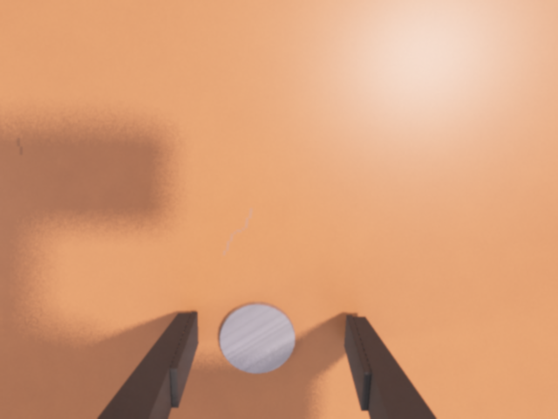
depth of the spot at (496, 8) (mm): 99
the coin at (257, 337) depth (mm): 112
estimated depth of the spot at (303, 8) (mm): 97
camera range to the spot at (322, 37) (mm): 99
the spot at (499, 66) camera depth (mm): 101
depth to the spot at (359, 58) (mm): 100
